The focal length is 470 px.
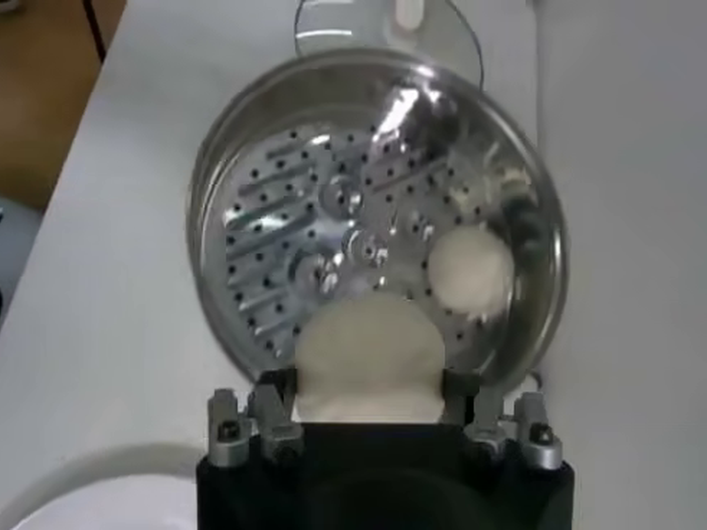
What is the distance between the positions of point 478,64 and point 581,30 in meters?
0.140

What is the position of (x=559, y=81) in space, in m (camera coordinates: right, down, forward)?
(0.293, -0.262, 0.674)

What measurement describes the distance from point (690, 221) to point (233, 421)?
450 millimetres

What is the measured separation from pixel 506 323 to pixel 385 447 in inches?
11.30

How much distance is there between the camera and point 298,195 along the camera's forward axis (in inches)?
16.34

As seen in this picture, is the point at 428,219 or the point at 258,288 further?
the point at 428,219

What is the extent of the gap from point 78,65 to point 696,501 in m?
1.654

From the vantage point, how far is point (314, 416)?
221 mm

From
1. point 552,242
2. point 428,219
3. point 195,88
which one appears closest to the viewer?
point 552,242

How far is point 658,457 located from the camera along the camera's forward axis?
0.415 meters

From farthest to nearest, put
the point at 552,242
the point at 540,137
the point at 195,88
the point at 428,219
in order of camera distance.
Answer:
the point at 540,137 → the point at 195,88 → the point at 428,219 → the point at 552,242

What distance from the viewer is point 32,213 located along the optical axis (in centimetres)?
103.4

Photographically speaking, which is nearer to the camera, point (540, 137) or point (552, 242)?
point (552, 242)

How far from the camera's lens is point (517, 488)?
0.135 metres

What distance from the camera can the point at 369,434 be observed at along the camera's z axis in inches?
6.12

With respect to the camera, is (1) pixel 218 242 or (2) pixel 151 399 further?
(2) pixel 151 399

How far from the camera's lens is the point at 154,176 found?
0.546 meters

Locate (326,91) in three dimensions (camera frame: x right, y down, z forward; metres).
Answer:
(-0.025, -0.155, 0.421)

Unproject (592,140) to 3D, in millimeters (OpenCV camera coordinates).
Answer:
(294, -154, 583)

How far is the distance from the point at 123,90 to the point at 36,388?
0.355 metres

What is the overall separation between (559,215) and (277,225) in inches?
9.09

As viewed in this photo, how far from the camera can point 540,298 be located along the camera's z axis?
14.12 inches

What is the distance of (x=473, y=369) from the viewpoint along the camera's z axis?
1.350ft
